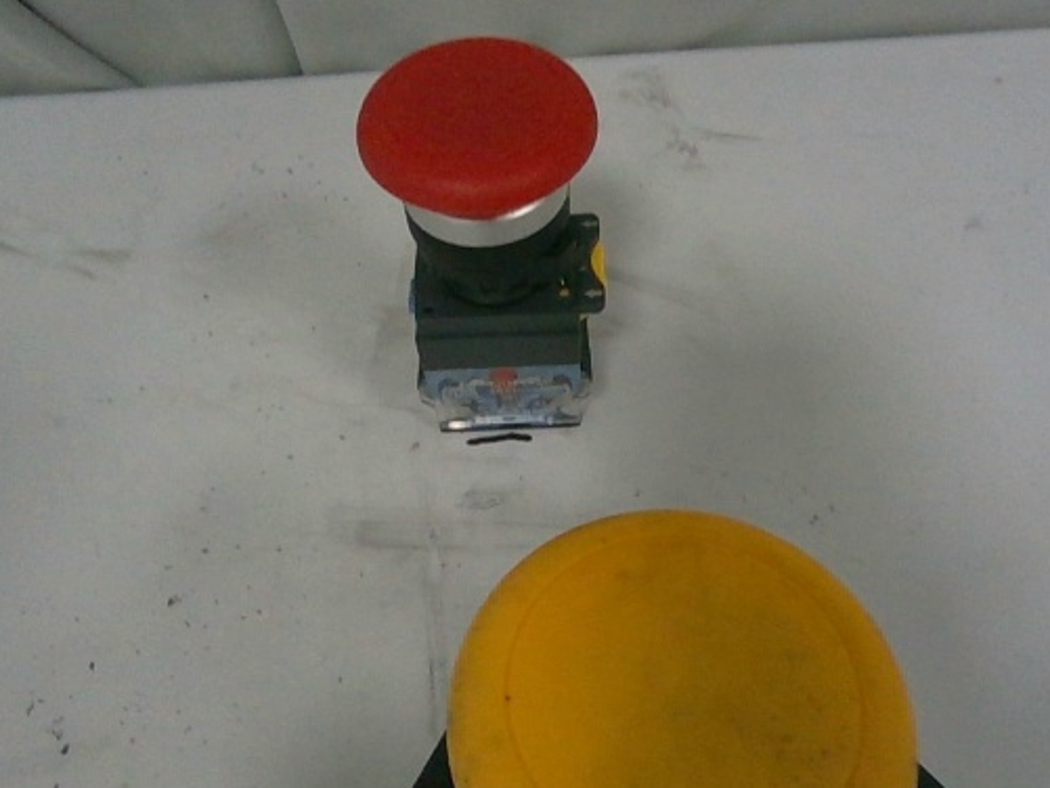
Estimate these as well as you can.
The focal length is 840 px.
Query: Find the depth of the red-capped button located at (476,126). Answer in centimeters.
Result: 12.9 centimeters.
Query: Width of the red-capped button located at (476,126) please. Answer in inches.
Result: 1.5 inches.
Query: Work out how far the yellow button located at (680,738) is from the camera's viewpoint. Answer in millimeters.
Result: 64 millimeters.
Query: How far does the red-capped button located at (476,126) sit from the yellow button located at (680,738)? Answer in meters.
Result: 0.100 meters.
